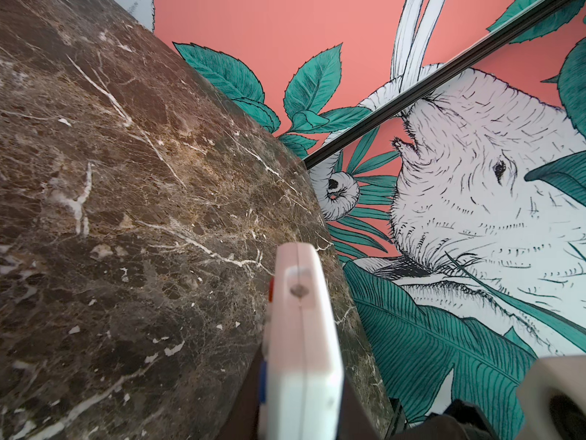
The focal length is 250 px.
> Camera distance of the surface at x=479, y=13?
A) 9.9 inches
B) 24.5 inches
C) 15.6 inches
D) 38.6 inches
B
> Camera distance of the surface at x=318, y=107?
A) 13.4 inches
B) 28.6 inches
B
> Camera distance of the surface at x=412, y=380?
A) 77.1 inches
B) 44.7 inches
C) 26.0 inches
C
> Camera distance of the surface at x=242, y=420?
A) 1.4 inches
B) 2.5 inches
B
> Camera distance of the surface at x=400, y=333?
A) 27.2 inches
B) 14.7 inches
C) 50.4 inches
A
